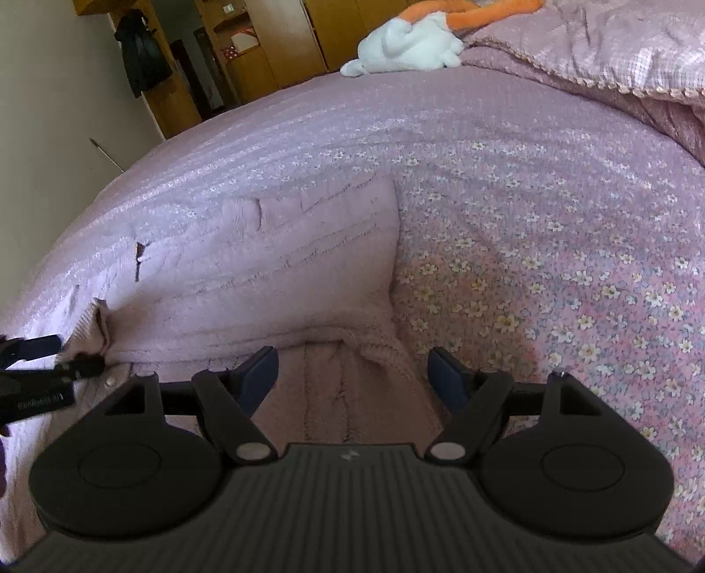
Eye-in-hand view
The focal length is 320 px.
(1) Please tell me whether point x=329, y=115 or point x=159, y=349 is farther from the camera. Answer in JSON.
Solution: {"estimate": "point x=329, y=115"}
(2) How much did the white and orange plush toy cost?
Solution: The photo cannot show its price.
(3) What's the distance from my viewpoint to point x=136, y=394? (Unit: mm) Answer in JSON.
Solution: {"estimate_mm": 72}
(4) Tell me the distance between the plush toy at x=403, y=44 and point x=239, y=195. (Unit: mm) Answer in JSON.
Solution: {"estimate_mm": 688}
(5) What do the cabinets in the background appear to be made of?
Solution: The cabinets appear to be made of wood.
(6) Estimate depth: the plush toy at x=403, y=44. (Unit: mm) Answer in JSON.
Solution: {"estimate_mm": 718}
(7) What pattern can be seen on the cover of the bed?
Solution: The bed cover bears a pattern of small, pale flowers.
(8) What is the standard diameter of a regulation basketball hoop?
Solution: Eighteen inches, or about 46 centimetres.
